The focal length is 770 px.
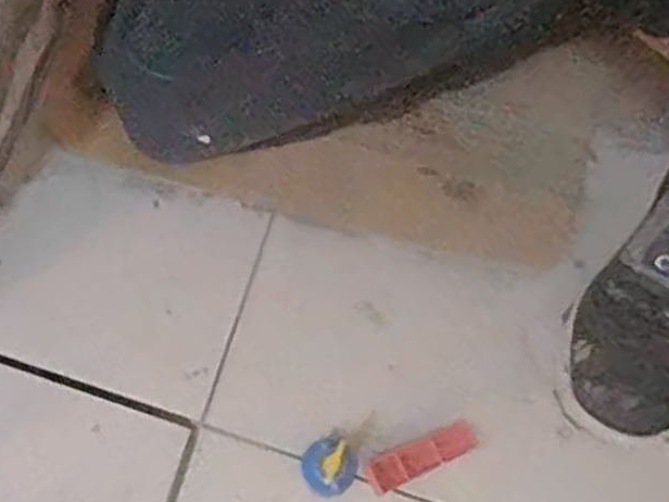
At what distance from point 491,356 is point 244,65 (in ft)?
0.837

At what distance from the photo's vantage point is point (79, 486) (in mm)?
471

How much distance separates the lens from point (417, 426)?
0.507 meters

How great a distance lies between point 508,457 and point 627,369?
0.089 meters

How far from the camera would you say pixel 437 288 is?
54.0cm

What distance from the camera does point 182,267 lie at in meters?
0.522

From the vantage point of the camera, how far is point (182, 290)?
51.7cm

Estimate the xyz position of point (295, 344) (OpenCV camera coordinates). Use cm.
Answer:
(-2.7, 6.3, 52.0)

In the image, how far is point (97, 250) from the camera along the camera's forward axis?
52.0 cm

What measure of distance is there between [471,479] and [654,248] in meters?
0.180

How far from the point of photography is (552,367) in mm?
527

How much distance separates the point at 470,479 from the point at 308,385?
11.5 centimetres

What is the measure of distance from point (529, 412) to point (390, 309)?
0.108 metres

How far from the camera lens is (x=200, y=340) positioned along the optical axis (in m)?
0.512

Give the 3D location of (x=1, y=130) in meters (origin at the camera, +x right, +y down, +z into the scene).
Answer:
(-0.238, -0.086, 0.526)

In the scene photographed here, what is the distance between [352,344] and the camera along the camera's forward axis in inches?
20.60

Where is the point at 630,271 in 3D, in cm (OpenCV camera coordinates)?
(18.1, 1.2, 50.9)

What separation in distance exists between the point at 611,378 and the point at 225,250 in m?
0.254
